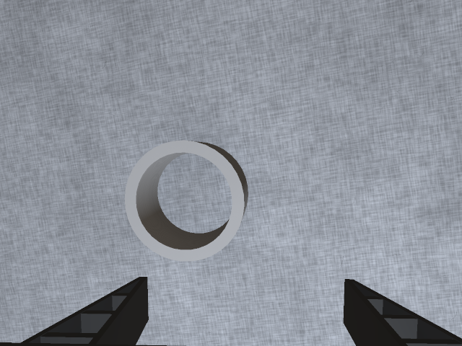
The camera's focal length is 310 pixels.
Input: How much more must the gripper move forward for its fingers to be level with the roll of tape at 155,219? Round it. Don't use digits.
Output: Fifteen centimetres
Input: From fingertips to the point at 134,118, what's the distance? Round it. Don't use digits.
Output: Twenty-two centimetres
Input: how far do the fingers have to go forward to get to the point at 171,282
Round it. Don't use digits.
Output: Seventeen centimetres
Input: Tell me the horizontal and vertical moves to align the end effector with the point at 157,38. Round it. Don't use digits.
Output: Eight centimetres to the left; sixteen centimetres up
Input: how far forward along the tool axis is the point at 157,38 relative to the finger tips
Round it. Don't use digits.
Output: Seventeen centimetres
Input: how much to nudge the hand left or right for the roll of tape
Round it. Don't use digits.
Output: Eight centimetres to the left
